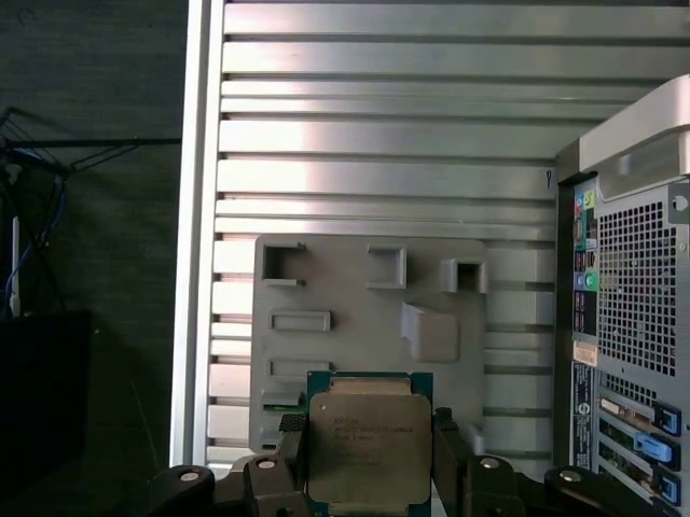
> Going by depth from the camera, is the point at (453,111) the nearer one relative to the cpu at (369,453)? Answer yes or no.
No
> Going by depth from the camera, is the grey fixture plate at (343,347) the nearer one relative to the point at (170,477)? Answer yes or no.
No
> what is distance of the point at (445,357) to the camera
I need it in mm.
Depth: 260 mm.
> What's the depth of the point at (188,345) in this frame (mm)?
The point at (188,345) sits about 415 mm away.
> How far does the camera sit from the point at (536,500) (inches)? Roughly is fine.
Roughly 4 in.
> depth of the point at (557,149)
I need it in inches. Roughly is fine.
Approximately 16 in.
